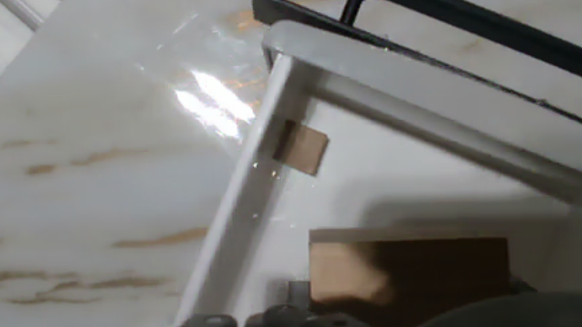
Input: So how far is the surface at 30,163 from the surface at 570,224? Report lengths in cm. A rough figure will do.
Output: ~32 cm
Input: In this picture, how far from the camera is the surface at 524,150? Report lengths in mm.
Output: ~203 mm
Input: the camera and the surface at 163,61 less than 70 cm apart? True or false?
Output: true
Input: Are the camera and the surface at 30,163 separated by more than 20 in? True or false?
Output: false
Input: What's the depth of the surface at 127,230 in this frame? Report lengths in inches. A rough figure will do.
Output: ~15 in
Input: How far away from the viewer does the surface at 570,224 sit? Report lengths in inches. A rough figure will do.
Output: ~11 in
